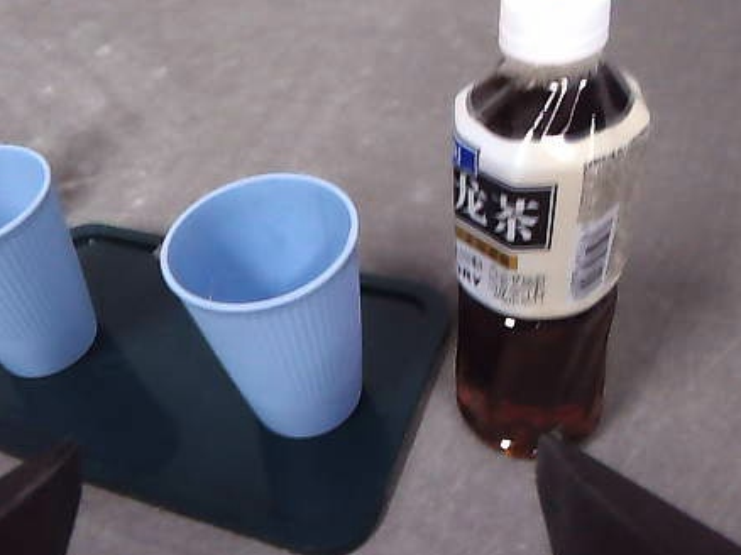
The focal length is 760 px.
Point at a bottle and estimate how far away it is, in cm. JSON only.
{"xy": [552, 131], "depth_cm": 22.3}
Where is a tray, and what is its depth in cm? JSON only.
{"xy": [168, 435], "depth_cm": 37.9}
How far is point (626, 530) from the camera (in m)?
0.09
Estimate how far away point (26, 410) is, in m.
0.41
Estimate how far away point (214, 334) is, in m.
0.31
